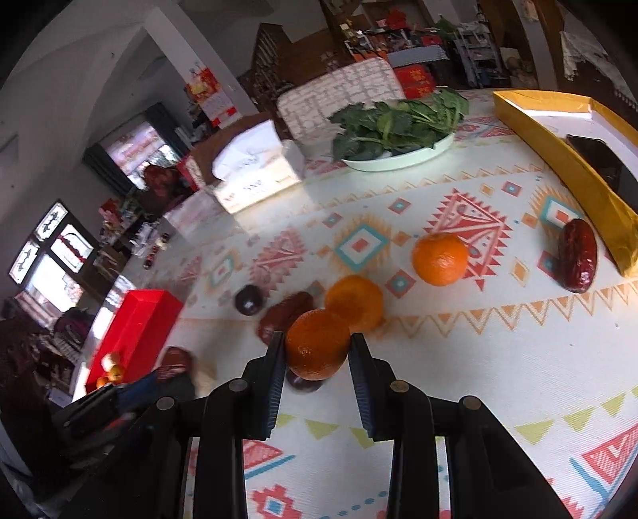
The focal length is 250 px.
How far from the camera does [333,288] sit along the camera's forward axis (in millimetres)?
151

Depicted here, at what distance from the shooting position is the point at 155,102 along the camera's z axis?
456.6 cm

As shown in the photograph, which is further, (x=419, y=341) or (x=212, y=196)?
(x=212, y=196)

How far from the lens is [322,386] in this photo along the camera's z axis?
142 mm

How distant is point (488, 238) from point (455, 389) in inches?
4.30

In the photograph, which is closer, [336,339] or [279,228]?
[336,339]

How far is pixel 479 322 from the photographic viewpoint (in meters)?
0.117

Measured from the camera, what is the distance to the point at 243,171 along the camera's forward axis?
342 mm

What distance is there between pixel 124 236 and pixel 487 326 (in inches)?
187.05

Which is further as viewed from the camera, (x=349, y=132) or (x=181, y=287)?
(x=181, y=287)

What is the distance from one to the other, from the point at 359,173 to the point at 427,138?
10.2 cm

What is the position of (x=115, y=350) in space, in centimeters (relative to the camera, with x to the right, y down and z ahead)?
(-38.2, 14.3, 33.7)

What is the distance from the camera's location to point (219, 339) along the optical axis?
8.53 inches

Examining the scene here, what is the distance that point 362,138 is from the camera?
0.257 meters

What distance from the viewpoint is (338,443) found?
11.3cm

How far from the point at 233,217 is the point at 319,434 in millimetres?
365

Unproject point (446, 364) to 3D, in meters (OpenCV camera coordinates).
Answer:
(0.072, 0.048, 0.114)
